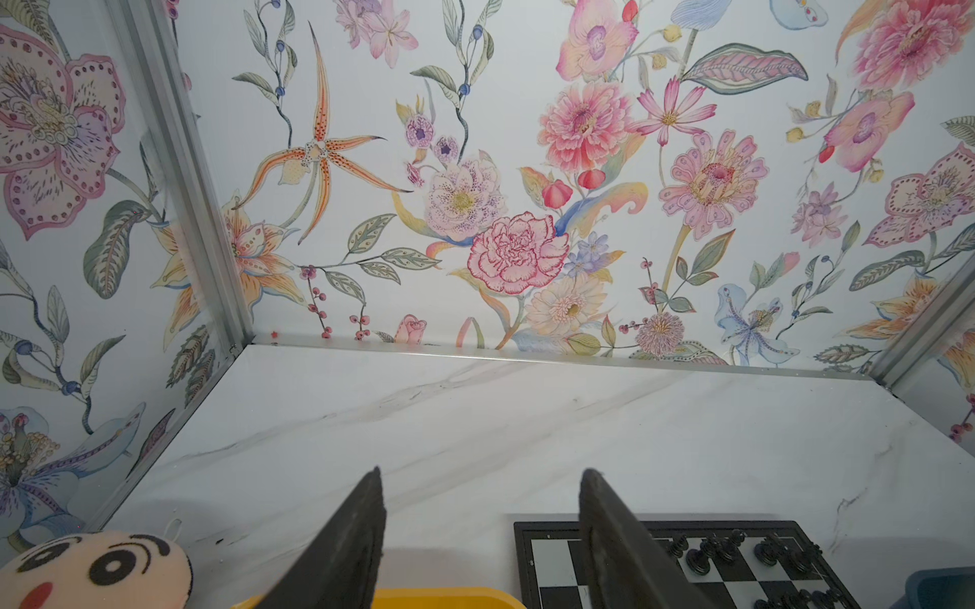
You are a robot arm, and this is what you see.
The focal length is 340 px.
1. The board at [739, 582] within 50cm of the fingers' ends? Return a boolean.
True
